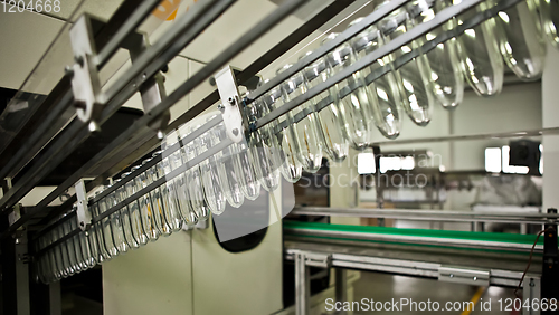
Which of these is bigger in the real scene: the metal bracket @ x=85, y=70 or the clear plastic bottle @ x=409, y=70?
The clear plastic bottle.
